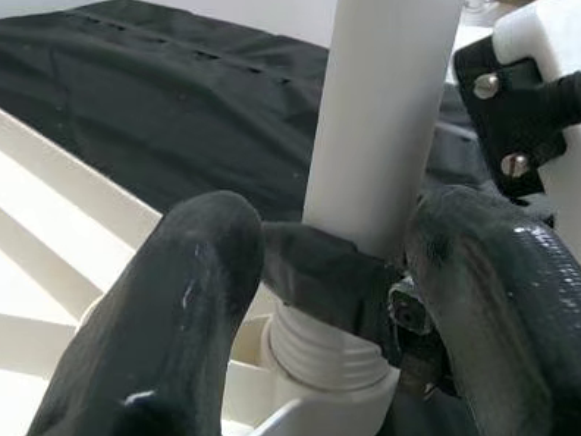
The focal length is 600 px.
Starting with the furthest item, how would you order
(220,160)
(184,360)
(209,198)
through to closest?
(220,160)
(209,198)
(184,360)

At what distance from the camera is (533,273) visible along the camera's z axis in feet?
0.22

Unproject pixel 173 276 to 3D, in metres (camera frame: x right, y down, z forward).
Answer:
(-0.013, 0.007, 0.069)

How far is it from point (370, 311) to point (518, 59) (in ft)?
0.27

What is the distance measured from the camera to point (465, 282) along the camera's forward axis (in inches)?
3.04

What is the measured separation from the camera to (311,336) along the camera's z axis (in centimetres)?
19.7

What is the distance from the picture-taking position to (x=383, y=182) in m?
0.18

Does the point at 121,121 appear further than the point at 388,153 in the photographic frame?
Yes

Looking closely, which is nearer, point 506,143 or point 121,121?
point 506,143

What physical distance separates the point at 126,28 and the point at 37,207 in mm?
371

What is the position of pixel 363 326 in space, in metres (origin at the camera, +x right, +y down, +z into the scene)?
(0.022, 0.032, 0.182)

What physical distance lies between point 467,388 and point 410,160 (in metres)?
0.11

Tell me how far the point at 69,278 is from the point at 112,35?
1.326 ft

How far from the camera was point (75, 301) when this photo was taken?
25.0cm

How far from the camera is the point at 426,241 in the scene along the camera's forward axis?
9.1 centimetres

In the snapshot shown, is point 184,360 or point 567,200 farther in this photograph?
point 567,200

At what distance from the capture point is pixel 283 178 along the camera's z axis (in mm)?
365

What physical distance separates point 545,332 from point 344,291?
12.0cm

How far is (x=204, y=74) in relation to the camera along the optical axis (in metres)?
0.50

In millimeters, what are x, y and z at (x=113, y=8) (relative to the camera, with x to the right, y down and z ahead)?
(-202, -240, 676)

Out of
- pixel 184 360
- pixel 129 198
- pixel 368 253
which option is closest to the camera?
pixel 184 360

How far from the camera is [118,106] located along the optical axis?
434 millimetres
